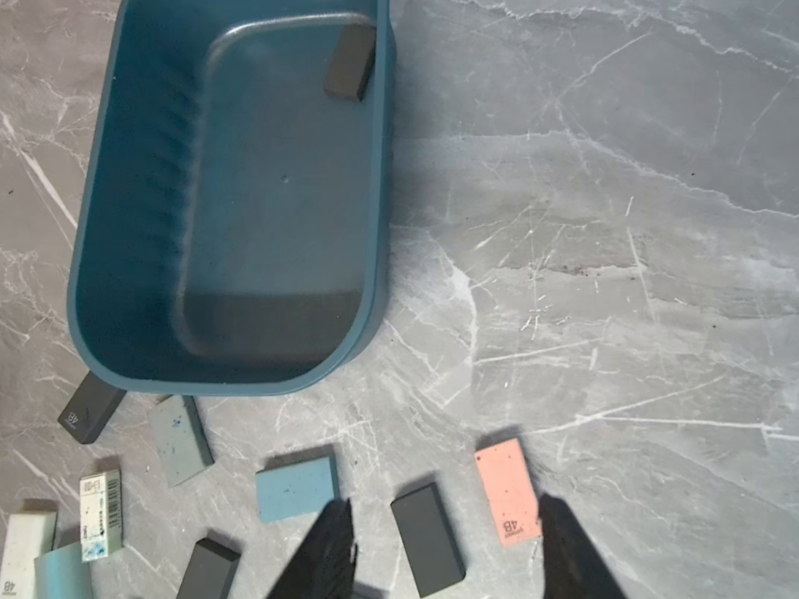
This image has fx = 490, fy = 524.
Suppose the planner flips the frame vertically. Which side, right or left, holds the teal storage box near <115, 245>?
left
Which way does the teal storage box near <115, 245> travel if it's shoved inward, toward the photo's middle, right or left?
right
